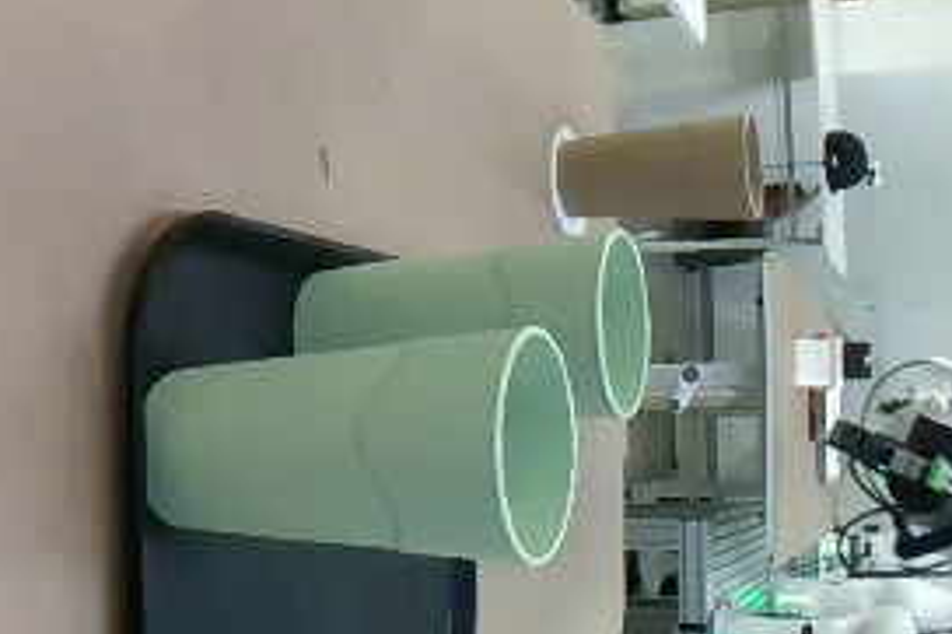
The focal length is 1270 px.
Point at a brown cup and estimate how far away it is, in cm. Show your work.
Position in the image: (698, 169)
Opposite edges: (557, 175), (760, 167)
Apparent size = √((760 - 557)² + (175 - 167)²) = 203 px
Actual size ≈ 16.4 cm
Depth = focal length · actual size / apparent size = 1270 · 16.4 / 203 = 102.6 cm
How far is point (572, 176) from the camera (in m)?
1.002
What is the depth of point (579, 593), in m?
1.125
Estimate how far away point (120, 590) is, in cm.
49.0
